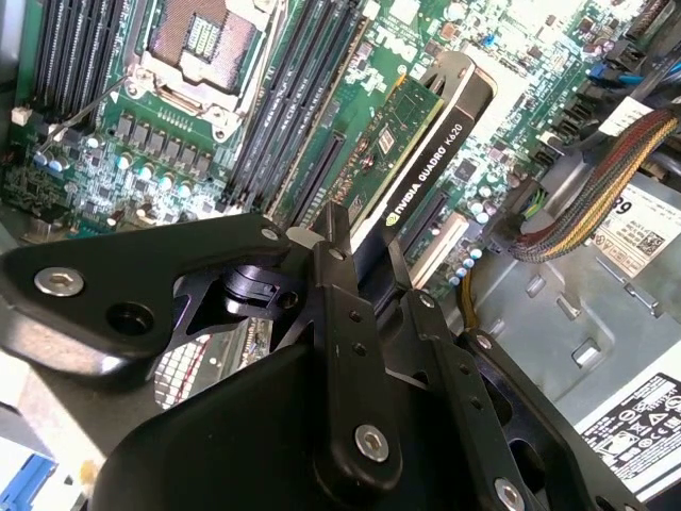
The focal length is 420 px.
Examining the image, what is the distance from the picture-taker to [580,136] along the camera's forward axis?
0.249 meters

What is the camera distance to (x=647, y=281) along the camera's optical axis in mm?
197

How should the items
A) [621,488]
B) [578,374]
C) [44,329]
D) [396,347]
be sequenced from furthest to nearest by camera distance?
[578,374] > [396,347] > [621,488] > [44,329]

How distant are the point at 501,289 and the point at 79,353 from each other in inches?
10.73

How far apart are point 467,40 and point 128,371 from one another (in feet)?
0.836

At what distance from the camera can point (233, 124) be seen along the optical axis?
0.263 metres

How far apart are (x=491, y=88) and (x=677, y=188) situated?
21.9 cm

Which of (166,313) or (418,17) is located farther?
(418,17)

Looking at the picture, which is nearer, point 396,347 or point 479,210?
point 396,347

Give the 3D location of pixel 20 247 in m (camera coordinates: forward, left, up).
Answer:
(0.066, 0.051, 0.001)

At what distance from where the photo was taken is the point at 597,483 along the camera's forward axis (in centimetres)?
8.1

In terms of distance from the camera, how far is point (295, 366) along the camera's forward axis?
80mm

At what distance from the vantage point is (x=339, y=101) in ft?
0.853

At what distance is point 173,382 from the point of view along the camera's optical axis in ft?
1.238

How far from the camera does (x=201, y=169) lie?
27.4 centimetres

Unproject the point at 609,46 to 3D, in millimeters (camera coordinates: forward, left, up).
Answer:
(245, -159, 122)

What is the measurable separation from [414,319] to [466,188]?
0.649ft

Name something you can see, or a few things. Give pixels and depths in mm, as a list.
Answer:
- gpu (426,138): 125 mm
